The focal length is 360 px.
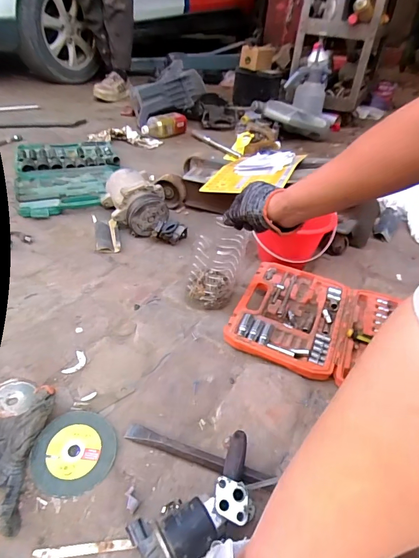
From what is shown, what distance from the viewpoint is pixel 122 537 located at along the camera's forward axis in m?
0.406

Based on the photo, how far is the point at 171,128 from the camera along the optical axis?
4.689ft

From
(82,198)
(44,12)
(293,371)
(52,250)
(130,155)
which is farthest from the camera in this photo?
(44,12)

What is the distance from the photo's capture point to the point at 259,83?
1.865m

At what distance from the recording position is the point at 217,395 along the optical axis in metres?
0.560

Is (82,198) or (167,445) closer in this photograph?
(167,445)

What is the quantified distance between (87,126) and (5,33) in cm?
71.6

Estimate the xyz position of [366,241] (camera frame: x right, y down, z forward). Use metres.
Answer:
(0.403, -0.098, 0.931)

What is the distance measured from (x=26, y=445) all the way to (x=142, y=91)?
53.02 inches

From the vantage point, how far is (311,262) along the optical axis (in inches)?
33.01

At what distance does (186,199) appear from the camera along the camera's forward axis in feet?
3.286

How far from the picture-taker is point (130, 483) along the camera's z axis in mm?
454

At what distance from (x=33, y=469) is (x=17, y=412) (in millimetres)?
92

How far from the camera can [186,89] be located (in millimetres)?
1486

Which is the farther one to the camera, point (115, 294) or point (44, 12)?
point (44, 12)

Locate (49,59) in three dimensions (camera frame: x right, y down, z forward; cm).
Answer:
(-80.7, -111.1, 182.9)

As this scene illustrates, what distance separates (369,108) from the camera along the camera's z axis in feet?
6.681

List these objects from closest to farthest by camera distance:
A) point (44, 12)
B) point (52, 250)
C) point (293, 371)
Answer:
point (293, 371) → point (52, 250) → point (44, 12)

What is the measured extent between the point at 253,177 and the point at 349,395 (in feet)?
2.604

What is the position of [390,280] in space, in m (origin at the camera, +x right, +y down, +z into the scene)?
(0.418, 0.003, 0.834)

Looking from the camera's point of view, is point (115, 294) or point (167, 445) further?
point (115, 294)

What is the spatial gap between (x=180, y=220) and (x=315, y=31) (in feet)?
3.961

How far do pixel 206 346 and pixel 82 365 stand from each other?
0.207 metres
